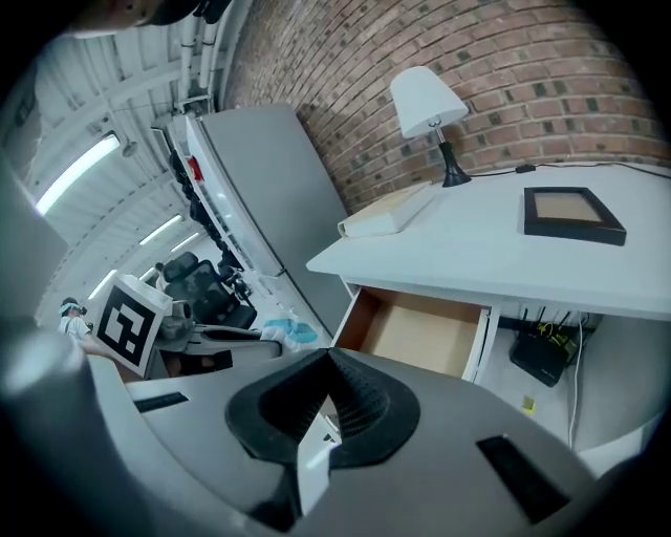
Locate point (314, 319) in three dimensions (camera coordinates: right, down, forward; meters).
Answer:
(-0.106, 0.261, 0.805)

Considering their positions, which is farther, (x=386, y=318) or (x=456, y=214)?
(x=386, y=318)

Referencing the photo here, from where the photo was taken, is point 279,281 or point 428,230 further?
point 279,281

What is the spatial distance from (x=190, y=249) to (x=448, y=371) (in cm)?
640.4

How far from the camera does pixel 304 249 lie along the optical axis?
75.0 centimetres

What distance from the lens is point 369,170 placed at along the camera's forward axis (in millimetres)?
702

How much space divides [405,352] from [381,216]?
0.311 metres

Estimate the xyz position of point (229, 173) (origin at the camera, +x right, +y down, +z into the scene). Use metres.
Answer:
(-0.429, -0.392, 0.519)

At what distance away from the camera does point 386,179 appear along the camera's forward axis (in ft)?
2.216

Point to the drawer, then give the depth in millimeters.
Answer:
(419, 329), 337 millimeters

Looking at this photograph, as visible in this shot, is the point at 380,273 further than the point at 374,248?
No

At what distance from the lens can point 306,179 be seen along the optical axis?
0.736 m

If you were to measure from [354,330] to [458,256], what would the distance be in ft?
1.095

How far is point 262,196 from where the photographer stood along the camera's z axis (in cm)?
61.5

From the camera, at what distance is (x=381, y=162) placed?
2.083 feet

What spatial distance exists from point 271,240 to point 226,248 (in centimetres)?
63.0

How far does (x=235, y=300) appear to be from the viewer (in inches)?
54.11

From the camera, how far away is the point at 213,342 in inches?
5.05
